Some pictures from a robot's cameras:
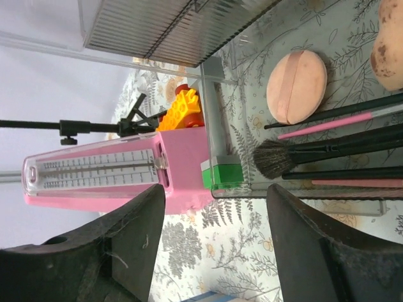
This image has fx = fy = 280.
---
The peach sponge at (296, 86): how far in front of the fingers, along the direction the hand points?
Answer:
Looks like 10.0 cm.
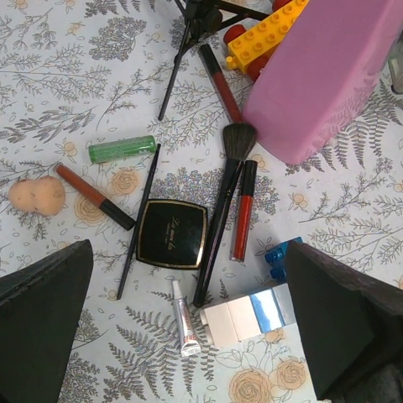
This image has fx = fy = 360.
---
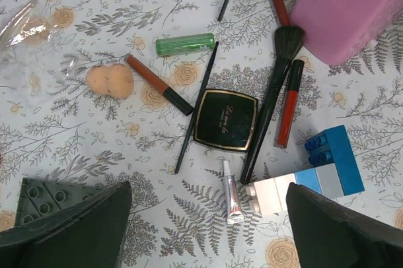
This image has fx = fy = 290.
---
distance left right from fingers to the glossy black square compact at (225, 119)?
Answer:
Close to 1.8 cm to the right.
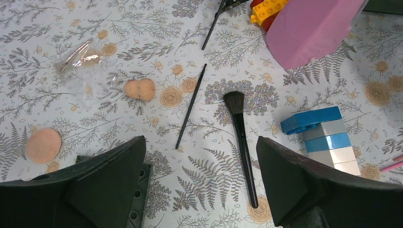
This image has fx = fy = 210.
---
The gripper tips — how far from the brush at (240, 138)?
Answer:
roughly 19.9 cm
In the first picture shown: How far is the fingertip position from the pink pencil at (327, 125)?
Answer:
Around 11.0 cm to the pink pencil at (327, 125).
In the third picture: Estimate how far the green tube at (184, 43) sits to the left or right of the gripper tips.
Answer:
Looks like 2.8 cm to the left.
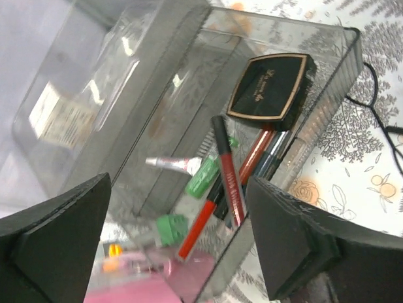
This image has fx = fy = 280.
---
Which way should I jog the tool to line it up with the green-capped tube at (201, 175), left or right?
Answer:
Right, that's it.
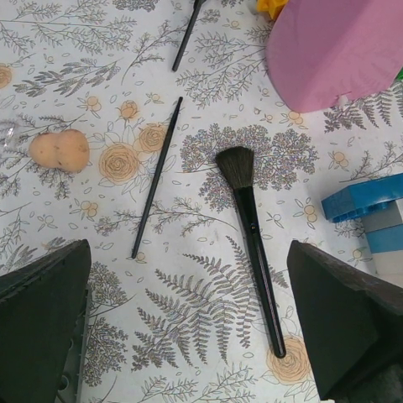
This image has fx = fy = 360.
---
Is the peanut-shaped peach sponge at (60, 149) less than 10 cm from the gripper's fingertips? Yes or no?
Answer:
no
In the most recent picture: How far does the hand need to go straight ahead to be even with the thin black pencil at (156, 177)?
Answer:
The thin black pencil at (156, 177): 16.0 cm.
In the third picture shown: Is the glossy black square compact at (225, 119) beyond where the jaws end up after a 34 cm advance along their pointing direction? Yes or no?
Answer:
no
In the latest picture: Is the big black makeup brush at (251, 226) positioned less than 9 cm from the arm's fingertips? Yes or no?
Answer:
no
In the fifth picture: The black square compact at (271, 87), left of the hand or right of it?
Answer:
Hmm, right.
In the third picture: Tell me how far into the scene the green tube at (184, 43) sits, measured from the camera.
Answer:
Depth: 32.9 cm.
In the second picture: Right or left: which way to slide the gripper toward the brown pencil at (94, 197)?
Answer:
I'd say left.
